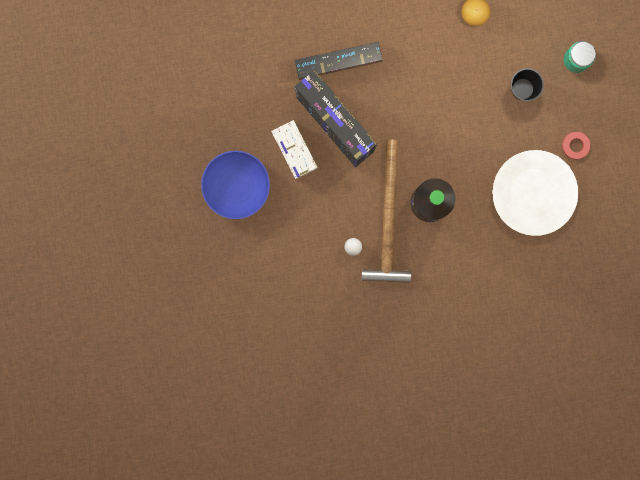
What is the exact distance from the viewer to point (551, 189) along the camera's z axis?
4.95 metres

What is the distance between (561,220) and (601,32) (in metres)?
0.44

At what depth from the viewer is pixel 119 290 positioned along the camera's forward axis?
16.225 ft

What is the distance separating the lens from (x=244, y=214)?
492.2 cm

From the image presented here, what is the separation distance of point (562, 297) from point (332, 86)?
2.307ft

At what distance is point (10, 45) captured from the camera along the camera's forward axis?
195.15 inches

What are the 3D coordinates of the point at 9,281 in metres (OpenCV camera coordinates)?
(-0.699, 0.093, 4.946)

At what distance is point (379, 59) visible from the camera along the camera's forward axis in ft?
16.13

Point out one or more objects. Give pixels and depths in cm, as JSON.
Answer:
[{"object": "cup", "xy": [527, 84], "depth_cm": 495.0}, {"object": "box", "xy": [335, 118], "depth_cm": 466.5}]

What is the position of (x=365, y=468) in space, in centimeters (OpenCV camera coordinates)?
(10.2, 51.4, 493.7)

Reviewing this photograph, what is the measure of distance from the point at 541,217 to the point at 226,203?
710mm

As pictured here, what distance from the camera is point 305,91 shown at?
183.70 inches

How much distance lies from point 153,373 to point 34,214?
1.469ft

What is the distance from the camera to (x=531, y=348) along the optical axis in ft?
16.21

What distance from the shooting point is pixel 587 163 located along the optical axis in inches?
194.89
